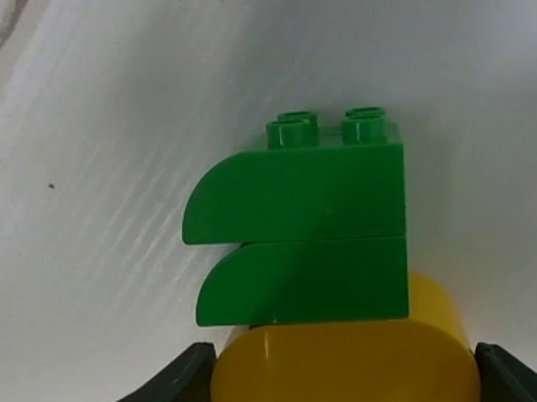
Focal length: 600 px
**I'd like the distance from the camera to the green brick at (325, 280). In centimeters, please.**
12.7 centimeters

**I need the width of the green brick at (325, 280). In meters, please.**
0.017 meters

